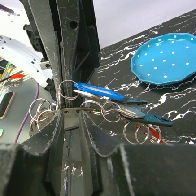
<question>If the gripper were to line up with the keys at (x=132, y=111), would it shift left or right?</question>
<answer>Right</answer>
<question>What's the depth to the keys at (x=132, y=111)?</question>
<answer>151 millimeters</answer>
